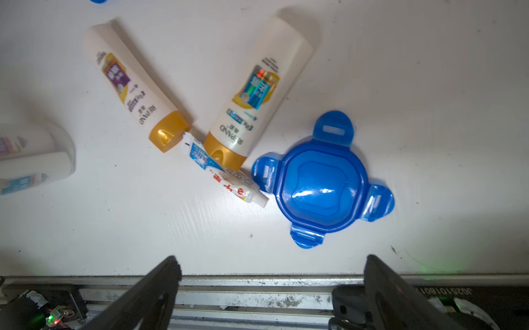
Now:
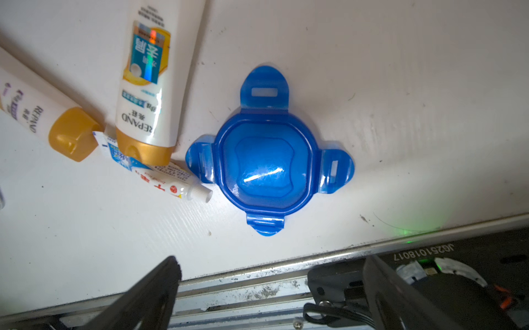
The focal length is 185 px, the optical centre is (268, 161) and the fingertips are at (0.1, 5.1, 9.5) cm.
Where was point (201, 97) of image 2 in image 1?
[278, 123]
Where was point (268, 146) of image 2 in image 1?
[327, 172]
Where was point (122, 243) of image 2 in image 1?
[168, 229]
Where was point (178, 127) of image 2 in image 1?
[255, 142]
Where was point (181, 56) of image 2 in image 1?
[279, 93]
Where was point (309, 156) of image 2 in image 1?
[359, 187]
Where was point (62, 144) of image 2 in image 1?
[160, 137]
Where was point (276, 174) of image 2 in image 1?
[327, 196]
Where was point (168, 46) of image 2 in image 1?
[275, 86]
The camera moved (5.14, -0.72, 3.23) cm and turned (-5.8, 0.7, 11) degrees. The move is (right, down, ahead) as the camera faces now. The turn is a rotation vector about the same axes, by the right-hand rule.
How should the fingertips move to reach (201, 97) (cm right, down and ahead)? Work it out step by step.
Match in image 1: (278, 123)
Lens distortion: small
With the camera's turn undone = (278, 123) rotated by (5.8, -0.7, -11) degrees = (267, 102)
Shift in x = 267 - 201 = 66 px
Pixels from centre = 267 - 268 = -1 px
Depth = (focal length × move right - pixels from centre × move ahead) / shift = (185 × 5.14 - (-1) × 3.23) / 66 = (950.9 - (-3.23)) / 66 = 954.13 / 66 = 14.5 cm
Right of the camera ≈ -5.3 cm
Down from the camera ≈ -4.7 cm
From the fingertips = (right, down, depth) - fingertips = (-5.3, -4.7, 14.5) - (0.1, 5.1, 9.5) = (-5.4, -9.8, 5.0) cm
Would the fingertips close on that exact spot? no
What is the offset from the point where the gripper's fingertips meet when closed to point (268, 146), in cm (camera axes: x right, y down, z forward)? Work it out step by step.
Match in image 1: (327, 172)
Lens distortion: small
With the camera's turn undone = (327, 172) rotated by (5.8, -0.7, -11) degrees = (324, 142)
Shift in x = 324 - 268 = 56 px
Pixels from centre = 324 - 268 = 56 px
Depth = (focal length × move right - pixels from centre × move ahead) / shift = (185 × 5.14 - 56 × 3.23) / 56 = (950.9 - 180.88) / 56 = 770.02 / 56 = 13.8 cm
Right of the camera = (x - centre x) × depth / focal length = (268 - 268) × 13.8 / 185 = 0.0 cm
Down from the camera = (y - centre y) × depth / focal length = (146 - 161) × 13.8 / 185 = -1.1 cm
From the fingertips = (right, down, depth) - fingertips = (0.0, -1.1, 13.8) - (0.1, 5.1, 9.5) = (-0.1, -6.2, 4.3) cm
Would the fingertips close on that exact spot? no
